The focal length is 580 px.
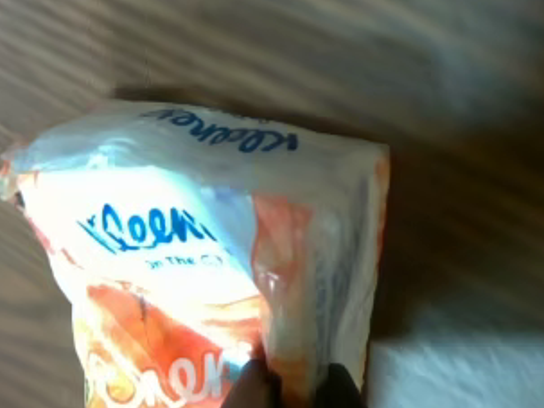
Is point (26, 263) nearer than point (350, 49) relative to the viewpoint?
No

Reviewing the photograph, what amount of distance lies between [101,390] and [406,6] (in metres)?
0.081

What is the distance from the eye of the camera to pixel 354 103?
0.280ft

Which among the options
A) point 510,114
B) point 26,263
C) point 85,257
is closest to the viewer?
point 510,114

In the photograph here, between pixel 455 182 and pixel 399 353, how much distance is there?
0.036 meters

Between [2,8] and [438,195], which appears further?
[2,8]

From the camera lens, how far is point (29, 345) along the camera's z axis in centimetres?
16.5

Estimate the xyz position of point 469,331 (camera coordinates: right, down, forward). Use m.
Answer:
(0.032, 0.021, 0.094)

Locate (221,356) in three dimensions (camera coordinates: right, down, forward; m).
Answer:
(-0.008, 0.024, 0.092)

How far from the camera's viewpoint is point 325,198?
76 mm

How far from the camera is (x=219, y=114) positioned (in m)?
0.096

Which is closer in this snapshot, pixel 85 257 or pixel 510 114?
pixel 510 114

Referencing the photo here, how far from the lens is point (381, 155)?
8.5 cm

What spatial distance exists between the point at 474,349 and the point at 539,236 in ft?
0.080

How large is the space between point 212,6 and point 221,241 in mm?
37

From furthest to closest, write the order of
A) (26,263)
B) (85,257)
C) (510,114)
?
(26,263) → (85,257) → (510,114)

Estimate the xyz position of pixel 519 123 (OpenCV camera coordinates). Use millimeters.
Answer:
(33, -11, 75)

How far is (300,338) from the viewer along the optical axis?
7.9 cm

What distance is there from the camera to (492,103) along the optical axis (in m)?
0.076

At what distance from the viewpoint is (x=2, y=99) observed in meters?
0.123

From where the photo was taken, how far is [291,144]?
87mm
